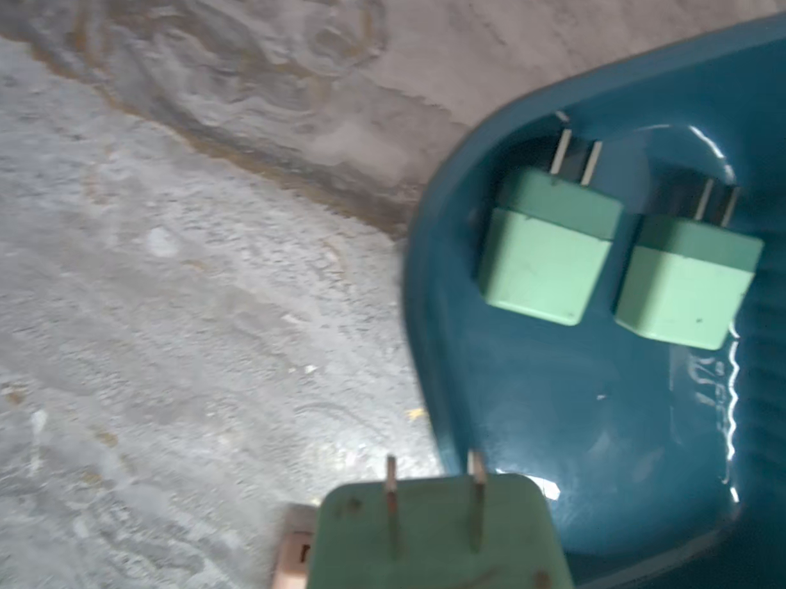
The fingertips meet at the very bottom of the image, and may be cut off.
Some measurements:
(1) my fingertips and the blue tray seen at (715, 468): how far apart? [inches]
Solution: About 7.6 in.
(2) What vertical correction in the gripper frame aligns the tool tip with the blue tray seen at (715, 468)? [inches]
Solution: In the end effector's frame, the vertical correction needed to align with the blue tray seen at (715, 468) is 2.7 in down.
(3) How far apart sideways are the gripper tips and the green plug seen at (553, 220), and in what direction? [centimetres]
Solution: Roughly 3.9 cm to the right for the green plug seen at (553, 220).
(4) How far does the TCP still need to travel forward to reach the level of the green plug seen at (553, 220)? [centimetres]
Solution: Estimated 8.8 cm.
